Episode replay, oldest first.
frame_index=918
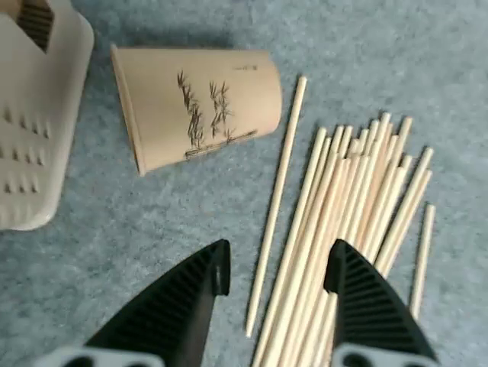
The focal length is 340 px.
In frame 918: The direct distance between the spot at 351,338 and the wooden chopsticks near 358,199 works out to seven inches.
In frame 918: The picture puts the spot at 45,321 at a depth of eight inches.
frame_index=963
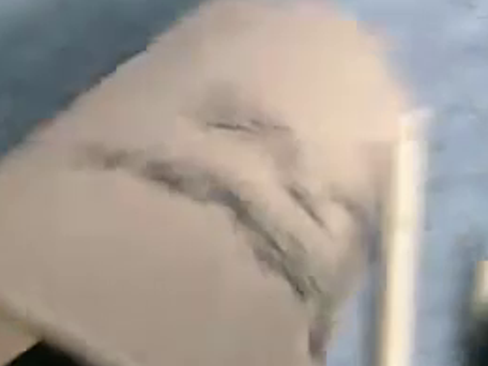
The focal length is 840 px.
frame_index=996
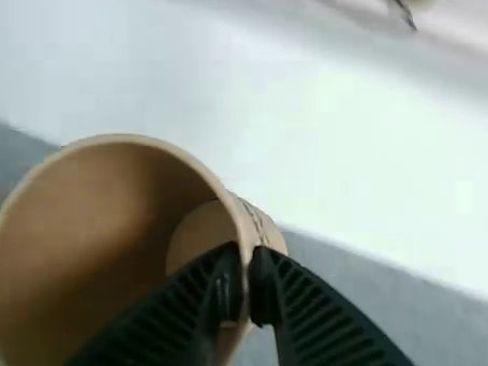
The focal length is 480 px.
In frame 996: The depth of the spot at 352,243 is twenty inches.
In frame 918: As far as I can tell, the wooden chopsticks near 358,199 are ten inches from the camera.
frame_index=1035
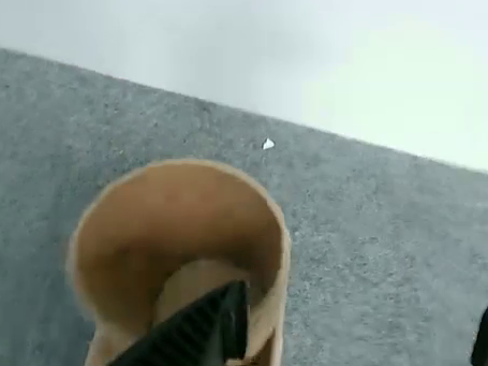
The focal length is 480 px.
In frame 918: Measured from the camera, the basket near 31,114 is seven inches away.
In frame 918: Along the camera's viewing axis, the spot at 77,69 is eight inches out.
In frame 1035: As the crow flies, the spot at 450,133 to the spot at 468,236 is three inches.
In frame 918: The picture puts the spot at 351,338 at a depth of three inches.
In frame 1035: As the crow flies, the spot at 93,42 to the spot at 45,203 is seven inches.
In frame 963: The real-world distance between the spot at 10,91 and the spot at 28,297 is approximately four inches.
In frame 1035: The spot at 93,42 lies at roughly nineteen inches from the camera.
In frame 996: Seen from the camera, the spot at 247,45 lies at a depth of fifteen inches.
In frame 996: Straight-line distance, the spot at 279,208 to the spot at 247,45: seven inches.
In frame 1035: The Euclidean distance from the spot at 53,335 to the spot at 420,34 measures thirteen inches.
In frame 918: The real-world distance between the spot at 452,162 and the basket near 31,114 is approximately twelve inches.
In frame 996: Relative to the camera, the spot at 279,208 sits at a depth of twenty inches.
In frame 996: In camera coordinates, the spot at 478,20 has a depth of thirteen inches.
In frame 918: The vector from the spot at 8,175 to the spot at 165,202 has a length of four inches.
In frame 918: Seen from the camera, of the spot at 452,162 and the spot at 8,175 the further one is the spot at 452,162.
